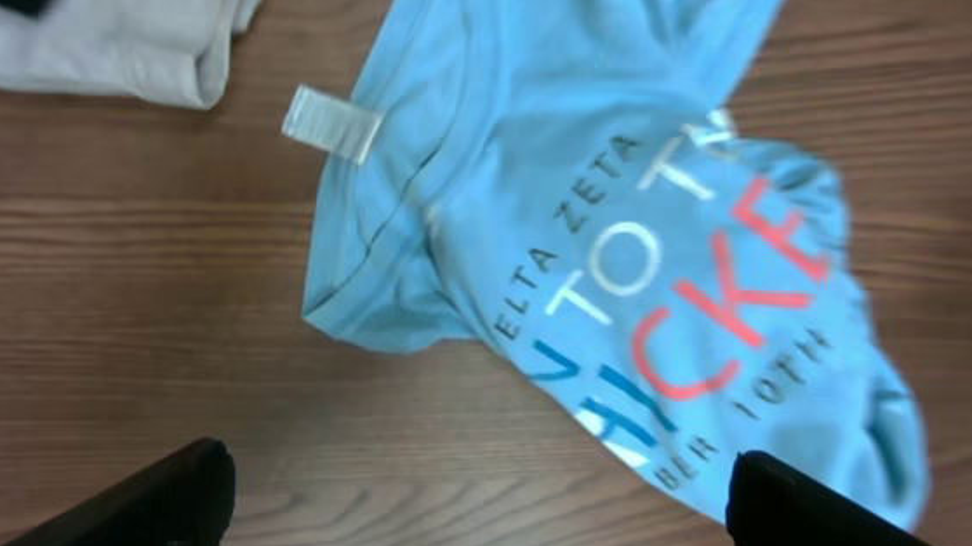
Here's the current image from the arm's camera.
Robot, is the cream garment at (129, 37) under 9 cm from your finger tips? Write 1 for yes and 0 for no. Answer: 0
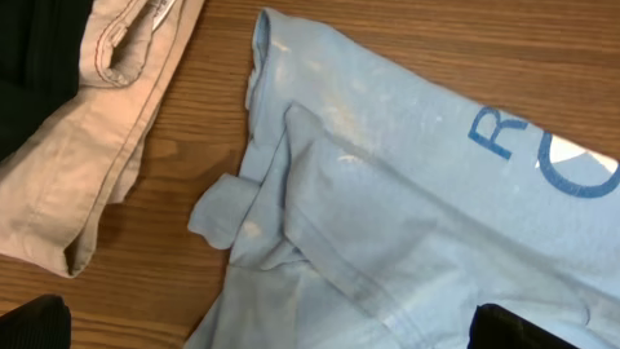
Robot, is the cream garment at (31, 222) under 10 cm from your finger tips? Write 1 for yes and 0 for no. Answer: 0
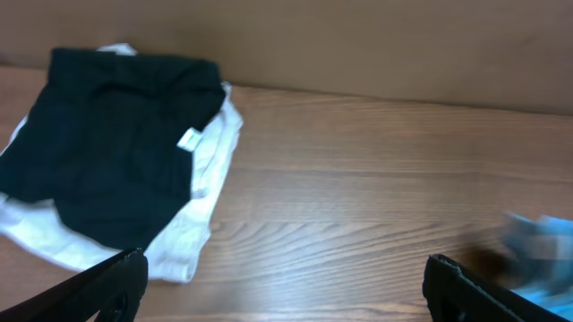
Robot, is the cream garment at (32, 226) under 20 cm from your finger tips? Write 1 for yes and 0 for no. Answer: 0
